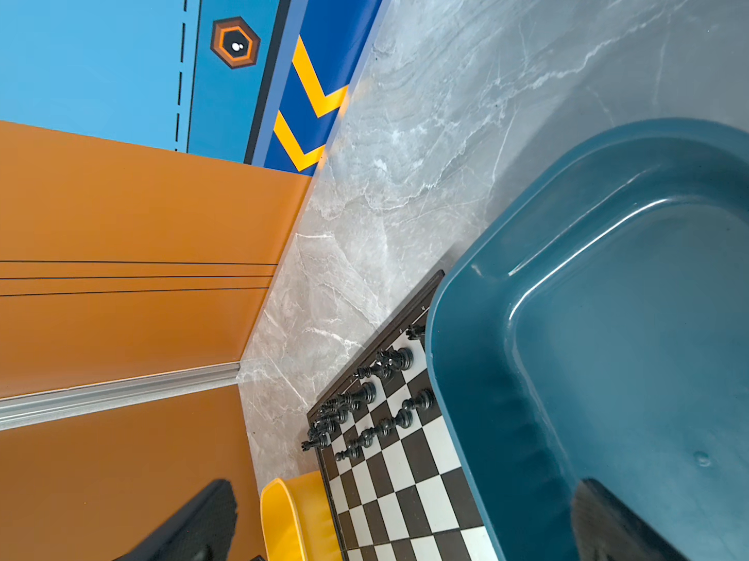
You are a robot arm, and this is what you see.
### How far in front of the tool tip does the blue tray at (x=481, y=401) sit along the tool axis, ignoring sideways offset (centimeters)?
9.8

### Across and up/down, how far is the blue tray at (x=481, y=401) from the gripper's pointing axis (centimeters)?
right 5.0, down 5.7

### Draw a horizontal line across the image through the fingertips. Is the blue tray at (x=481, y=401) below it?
no

